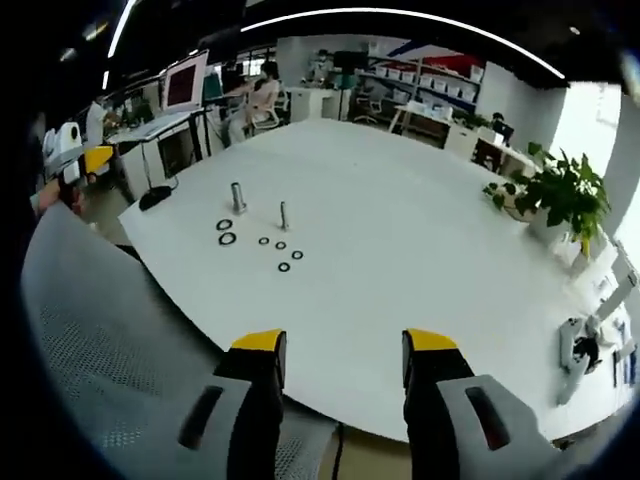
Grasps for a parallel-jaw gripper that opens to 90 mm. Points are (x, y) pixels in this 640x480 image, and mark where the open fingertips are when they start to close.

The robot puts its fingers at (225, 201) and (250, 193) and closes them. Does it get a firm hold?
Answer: Yes

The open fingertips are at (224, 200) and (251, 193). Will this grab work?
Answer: Yes

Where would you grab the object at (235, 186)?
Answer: [[226, 200], [249, 194]]

